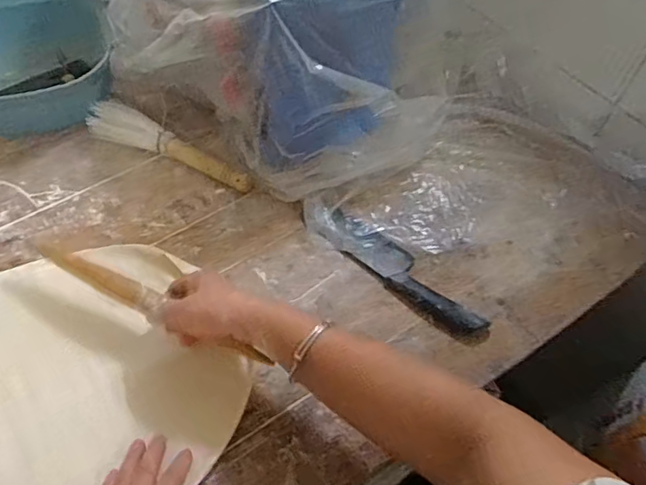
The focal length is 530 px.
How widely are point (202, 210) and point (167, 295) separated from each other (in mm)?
161

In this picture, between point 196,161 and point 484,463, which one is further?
point 196,161

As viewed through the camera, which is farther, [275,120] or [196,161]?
[196,161]

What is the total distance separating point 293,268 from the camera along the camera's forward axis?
0.634 meters

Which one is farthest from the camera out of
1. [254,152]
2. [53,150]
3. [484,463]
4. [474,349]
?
[53,150]

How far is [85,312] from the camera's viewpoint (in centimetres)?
56.7

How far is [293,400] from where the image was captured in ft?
1.768

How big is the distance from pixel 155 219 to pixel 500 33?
0.548 m

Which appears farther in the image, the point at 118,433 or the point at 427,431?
the point at 118,433

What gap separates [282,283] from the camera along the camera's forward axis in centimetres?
62.0

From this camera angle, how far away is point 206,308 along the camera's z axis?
488 mm

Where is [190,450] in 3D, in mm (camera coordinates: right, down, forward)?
(-126, 197, 494)

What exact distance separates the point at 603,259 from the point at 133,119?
62.5 cm

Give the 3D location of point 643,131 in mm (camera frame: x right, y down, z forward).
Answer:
(415, -145, 720)

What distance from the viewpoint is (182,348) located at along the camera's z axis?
0.552 m

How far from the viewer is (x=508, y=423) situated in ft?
1.262

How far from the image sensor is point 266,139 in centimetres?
63.8

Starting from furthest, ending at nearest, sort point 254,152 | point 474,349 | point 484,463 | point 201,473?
point 254,152
point 474,349
point 201,473
point 484,463

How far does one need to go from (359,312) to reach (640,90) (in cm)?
45.0

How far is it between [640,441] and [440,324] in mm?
296

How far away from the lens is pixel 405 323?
0.598m

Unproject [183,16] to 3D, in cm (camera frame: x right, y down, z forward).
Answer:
(-15.8, -25.5, 58.9)

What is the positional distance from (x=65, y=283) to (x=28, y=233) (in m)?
0.105
